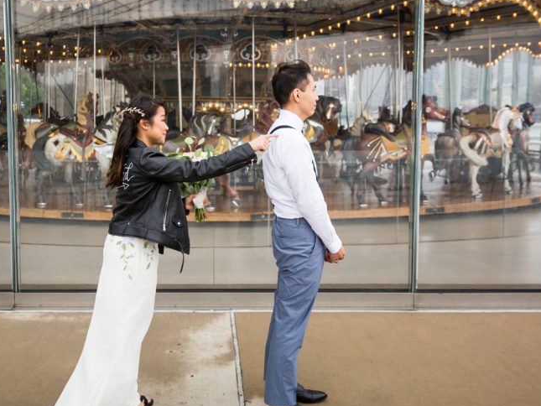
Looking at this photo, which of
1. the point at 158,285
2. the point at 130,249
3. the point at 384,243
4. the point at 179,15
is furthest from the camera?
the point at 179,15

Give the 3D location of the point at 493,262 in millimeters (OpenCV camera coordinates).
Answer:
(2119, 557, 5822)

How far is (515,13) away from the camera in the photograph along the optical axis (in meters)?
7.13

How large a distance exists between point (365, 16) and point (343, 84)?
91 centimetres

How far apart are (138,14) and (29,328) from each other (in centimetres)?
420

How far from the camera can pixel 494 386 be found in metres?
3.42

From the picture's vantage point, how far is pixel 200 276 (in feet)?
16.6

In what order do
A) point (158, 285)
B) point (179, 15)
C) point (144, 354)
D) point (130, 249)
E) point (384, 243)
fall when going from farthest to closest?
point (179, 15)
point (384, 243)
point (158, 285)
point (144, 354)
point (130, 249)

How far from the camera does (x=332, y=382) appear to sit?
135 inches

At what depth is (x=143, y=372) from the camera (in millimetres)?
3488

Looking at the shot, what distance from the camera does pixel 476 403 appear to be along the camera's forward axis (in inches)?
126

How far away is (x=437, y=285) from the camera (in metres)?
5.07

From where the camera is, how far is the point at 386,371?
3587 millimetres

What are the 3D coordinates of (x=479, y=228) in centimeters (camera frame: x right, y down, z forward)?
(240, 29, 701)

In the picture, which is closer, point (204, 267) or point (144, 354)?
point (144, 354)

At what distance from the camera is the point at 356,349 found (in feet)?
12.9

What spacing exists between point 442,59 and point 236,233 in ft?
11.6

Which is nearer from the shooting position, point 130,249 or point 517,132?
point 130,249

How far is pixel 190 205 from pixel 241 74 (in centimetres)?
496

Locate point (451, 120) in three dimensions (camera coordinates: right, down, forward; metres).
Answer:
(2.32, -1.07, 7.71)

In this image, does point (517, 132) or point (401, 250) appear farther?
point (517, 132)

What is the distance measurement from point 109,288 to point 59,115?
4.82m

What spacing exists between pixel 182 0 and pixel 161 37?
42.8 inches
